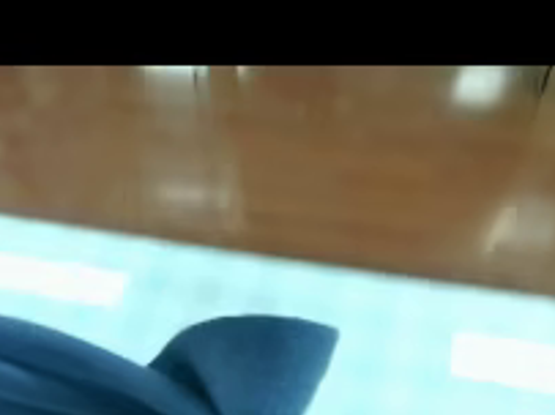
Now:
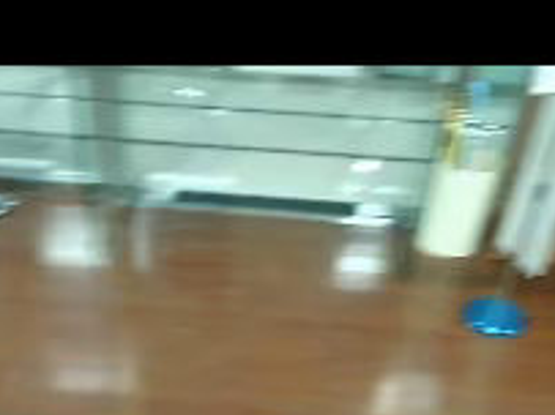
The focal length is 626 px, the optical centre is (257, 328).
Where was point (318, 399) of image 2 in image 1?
[427, 221]
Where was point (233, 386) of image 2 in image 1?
[337, 204]
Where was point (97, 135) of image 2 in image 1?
out of view
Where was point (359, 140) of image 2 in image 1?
out of view
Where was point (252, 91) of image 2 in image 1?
out of view
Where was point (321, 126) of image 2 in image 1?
out of view
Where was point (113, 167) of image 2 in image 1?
out of view
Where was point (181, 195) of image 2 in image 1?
out of view
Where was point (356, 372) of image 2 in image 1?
[472, 194]
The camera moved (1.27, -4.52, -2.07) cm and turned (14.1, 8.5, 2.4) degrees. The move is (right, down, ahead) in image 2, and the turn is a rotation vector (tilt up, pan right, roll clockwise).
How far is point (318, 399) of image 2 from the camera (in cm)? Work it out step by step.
In image 1: (427, 221)
Lens distortion: small
Without the rotation = (427, 221) rotated by (-14.1, -8.5, -2.4) degrees = (327, 372)
Parallax in y = 372 − 399 = -27 px
Pixels from centre = 372 − 328 = 44 px
Depth = (focal length × move down − pixels from centre × move ahead) / parallax = (626 × (-4.52) − 44 × (-2.07)) / (-27) = (-2829.52 − (-91.08)) / (-27) = -2738.44 / (-27) = 101.4 cm
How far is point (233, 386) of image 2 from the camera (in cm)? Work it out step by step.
In image 1: (337, 204)
Lens distortion: small
Without the rotation = (337, 204) rotated by (-14.1, -8.5, -2.4) degrees = (241, 359)
Parallax in y = 359 − 386 = -27 px
Pixels from centre = 359 − 328 = 31 px
Depth = (focal length × move down − pixels from centre × move ahead) / parallax = (626 × (-4.52) − 31 × (-2.07)) / (-27) = (-2829.52 − (-64.17)) / (-27) = -2765.35 / (-27) = 102.4 cm
